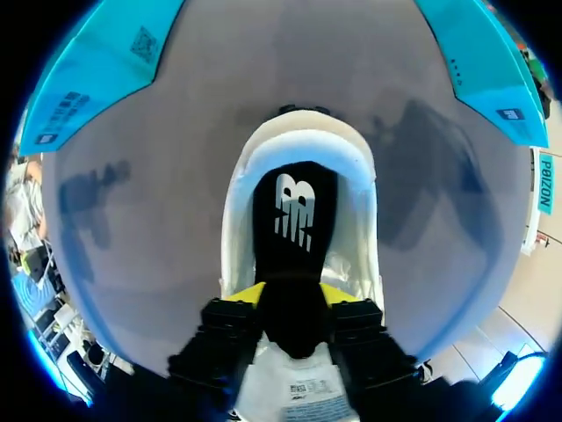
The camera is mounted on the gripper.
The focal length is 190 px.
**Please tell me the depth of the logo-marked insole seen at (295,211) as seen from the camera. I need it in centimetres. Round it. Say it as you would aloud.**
thirteen centimetres

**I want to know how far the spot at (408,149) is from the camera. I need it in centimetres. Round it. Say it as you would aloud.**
seventeen centimetres

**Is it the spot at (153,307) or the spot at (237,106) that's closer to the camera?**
the spot at (237,106)

